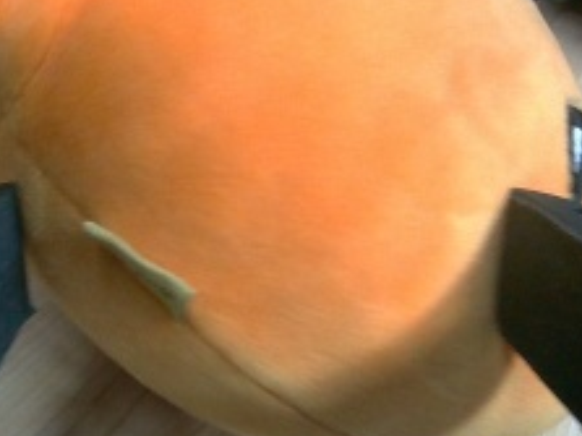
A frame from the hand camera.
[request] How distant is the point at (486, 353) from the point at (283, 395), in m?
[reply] 0.034 meters
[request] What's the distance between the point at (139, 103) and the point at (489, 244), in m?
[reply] 0.060 meters
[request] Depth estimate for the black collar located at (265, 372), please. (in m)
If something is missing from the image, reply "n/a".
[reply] n/a
